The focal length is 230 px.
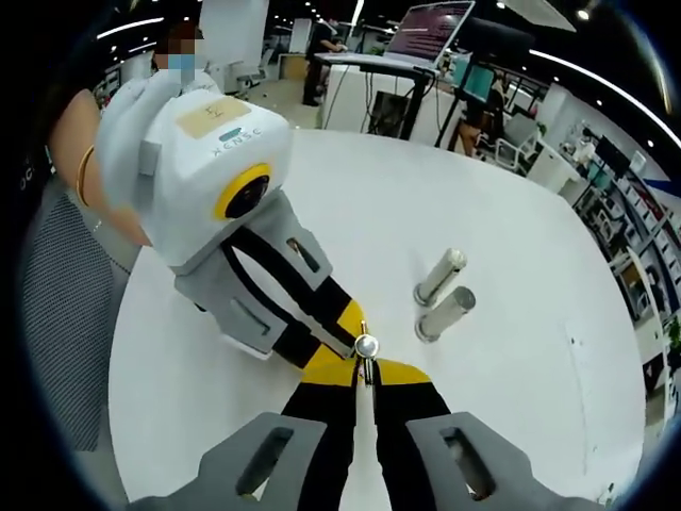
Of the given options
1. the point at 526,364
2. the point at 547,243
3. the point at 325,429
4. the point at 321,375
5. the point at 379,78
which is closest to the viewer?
the point at 325,429

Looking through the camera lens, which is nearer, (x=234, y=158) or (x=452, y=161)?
(x=234, y=158)

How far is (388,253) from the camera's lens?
0.24 m

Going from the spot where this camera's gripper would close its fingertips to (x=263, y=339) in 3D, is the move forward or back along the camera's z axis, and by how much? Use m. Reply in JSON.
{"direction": "back", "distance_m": 0.019}

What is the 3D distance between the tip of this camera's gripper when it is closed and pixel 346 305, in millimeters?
38

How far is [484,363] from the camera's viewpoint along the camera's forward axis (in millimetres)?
179

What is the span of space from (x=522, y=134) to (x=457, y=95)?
997 mm

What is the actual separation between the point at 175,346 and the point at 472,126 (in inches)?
90.26

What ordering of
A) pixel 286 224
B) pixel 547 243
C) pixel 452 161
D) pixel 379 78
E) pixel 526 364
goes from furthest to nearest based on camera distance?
pixel 379 78, pixel 452 161, pixel 547 243, pixel 526 364, pixel 286 224

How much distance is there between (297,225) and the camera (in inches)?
5.28

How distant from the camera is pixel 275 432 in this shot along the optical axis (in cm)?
4.7

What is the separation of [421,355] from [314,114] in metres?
3.05

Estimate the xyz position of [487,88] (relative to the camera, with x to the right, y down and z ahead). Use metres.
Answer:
(0.926, -1.194, 1.020)

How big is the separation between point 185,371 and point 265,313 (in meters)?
0.11

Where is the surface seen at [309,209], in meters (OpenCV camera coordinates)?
(-0.055, -0.060, 0.260)

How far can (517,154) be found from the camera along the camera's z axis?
162.3 cm

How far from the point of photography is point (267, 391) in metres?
0.14

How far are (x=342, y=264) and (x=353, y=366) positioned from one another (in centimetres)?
12.8

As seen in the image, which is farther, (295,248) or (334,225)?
(334,225)

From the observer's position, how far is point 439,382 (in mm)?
164

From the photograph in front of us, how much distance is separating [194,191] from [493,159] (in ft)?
7.84

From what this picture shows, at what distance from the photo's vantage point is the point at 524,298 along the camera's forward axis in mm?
238

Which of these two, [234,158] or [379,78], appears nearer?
[234,158]

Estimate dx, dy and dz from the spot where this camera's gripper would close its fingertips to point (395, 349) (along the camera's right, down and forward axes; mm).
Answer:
(30, 14, 53)

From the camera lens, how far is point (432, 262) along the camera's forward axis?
0.24 m

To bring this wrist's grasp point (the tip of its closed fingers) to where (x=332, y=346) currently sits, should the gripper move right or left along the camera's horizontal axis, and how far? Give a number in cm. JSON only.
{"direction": "left", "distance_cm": 2.2}

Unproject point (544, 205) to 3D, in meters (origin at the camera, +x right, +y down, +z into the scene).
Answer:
(0.534, -0.152, 0.456)
